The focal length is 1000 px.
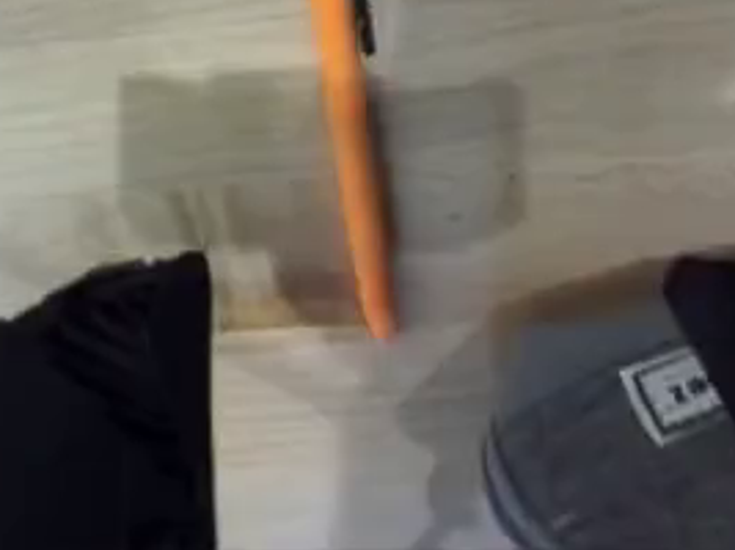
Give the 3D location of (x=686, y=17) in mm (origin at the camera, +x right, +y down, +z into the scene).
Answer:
(82, -68, 274)

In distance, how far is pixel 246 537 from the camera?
32.5 cm

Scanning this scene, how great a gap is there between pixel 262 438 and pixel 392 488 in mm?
43

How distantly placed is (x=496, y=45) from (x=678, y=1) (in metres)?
0.047

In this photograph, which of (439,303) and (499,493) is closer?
(499,493)

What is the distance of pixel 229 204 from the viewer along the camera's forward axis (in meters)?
0.285

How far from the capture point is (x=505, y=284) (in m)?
0.298

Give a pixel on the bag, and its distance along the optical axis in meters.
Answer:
(637, 444), 0.260 meters

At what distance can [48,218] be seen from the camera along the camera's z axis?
28.4 cm

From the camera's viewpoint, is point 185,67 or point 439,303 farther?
point 439,303

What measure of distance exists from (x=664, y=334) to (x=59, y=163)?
170 mm

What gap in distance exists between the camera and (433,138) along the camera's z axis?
28.2 centimetres

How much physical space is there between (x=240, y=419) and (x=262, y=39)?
116 mm

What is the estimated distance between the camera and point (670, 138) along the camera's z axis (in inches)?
11.24

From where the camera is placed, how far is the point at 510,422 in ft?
0.922

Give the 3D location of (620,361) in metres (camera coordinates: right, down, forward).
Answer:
(0.064, 0.022, 0.272)

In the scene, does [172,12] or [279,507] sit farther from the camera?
[279,507]

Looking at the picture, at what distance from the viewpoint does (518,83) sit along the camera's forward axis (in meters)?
0.278
